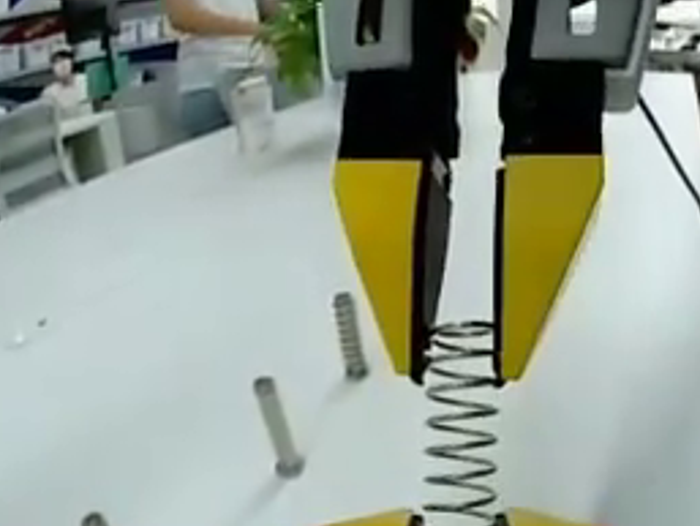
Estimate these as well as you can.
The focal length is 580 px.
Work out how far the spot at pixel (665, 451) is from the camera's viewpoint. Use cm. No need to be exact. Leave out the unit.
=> 25
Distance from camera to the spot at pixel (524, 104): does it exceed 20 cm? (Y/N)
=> N
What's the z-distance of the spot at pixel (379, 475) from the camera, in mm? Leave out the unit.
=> 287
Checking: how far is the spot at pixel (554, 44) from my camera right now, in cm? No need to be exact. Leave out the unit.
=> 11
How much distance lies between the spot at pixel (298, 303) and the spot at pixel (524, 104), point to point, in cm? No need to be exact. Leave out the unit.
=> 39
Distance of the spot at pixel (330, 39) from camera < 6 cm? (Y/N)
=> N
